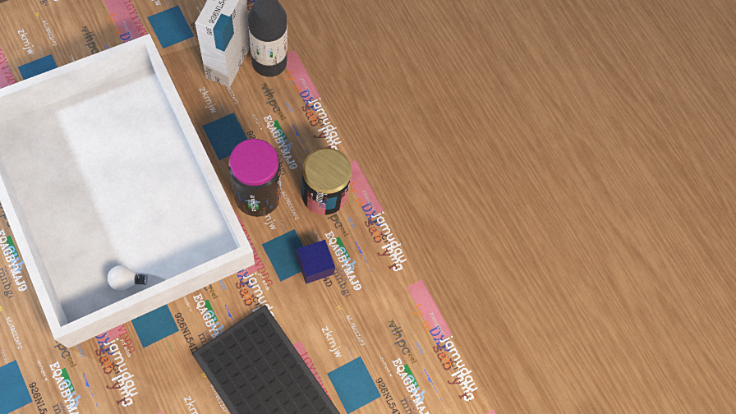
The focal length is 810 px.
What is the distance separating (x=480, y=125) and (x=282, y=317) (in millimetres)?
1034

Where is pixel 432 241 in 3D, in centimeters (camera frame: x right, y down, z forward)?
(15.8, 8.4, 198.8)

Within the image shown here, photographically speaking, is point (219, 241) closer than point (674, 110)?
Yes

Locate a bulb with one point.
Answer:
(125, 278)

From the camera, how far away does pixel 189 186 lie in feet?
4.251

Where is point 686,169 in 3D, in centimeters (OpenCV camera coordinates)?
(83.3, -9.8, 211.8)

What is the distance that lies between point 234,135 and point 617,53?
1295mm

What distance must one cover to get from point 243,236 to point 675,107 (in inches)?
56.66

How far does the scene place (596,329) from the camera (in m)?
1.954

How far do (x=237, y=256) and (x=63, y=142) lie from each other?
0.362 m

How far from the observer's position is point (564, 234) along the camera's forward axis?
202.7 centimetres

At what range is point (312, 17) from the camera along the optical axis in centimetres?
216.2

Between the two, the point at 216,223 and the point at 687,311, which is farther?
the point at 687,311

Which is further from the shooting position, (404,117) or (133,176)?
(404,117)

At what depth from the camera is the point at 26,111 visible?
130.6 centimetres

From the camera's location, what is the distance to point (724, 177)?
212.1 cm

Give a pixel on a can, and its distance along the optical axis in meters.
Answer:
[325,181], 1.206 meters

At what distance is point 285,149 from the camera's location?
1335mm

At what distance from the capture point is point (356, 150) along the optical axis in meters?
2.048

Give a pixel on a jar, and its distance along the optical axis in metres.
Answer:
(255, 177), 1.154 metres

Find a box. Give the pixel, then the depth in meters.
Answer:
(223,39), 1.220 meters
